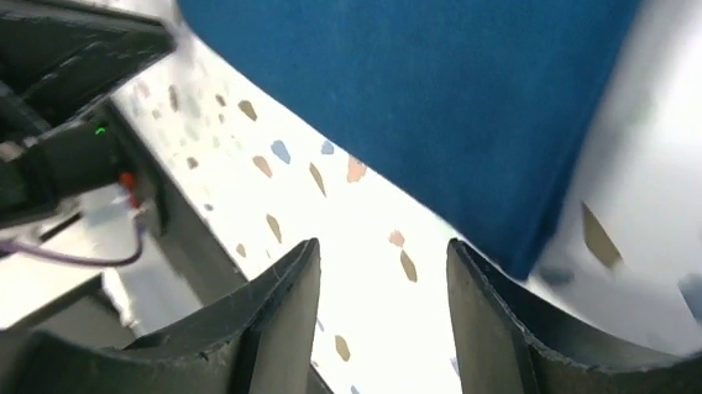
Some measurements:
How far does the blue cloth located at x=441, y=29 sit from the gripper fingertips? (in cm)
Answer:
about 6.7 cm
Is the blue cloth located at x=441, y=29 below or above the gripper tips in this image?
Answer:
above
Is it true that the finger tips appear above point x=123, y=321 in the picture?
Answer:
yes
